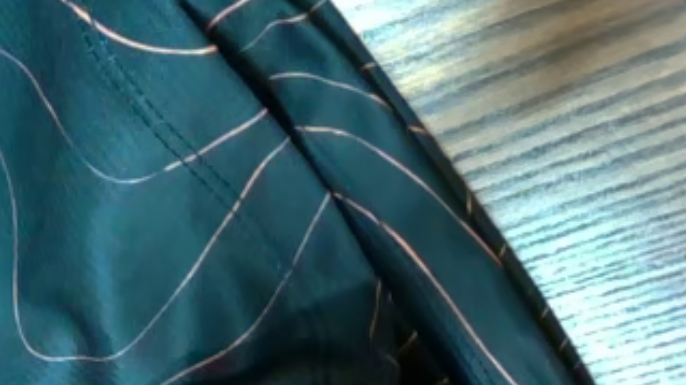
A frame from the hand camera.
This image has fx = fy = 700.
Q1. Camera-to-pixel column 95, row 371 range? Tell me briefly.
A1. 0.158 meters from the camera.

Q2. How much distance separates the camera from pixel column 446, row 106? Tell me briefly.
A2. Roughly 0.140 meters.

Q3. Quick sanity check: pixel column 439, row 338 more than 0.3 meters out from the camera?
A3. no

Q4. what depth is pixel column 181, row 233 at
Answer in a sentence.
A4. Its depth is about 0.142 meters.

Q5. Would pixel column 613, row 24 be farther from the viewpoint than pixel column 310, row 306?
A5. no

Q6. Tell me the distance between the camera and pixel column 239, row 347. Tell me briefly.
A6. 0.154 meters from the camera.

